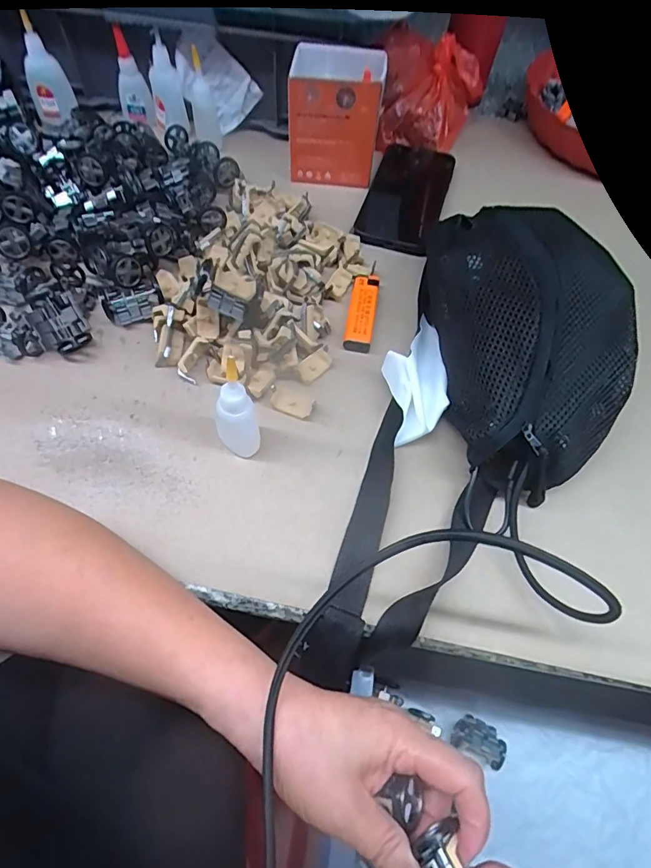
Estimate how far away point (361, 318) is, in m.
0.405
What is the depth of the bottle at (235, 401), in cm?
30.9
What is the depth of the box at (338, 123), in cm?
48.1
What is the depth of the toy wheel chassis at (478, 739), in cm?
47.2
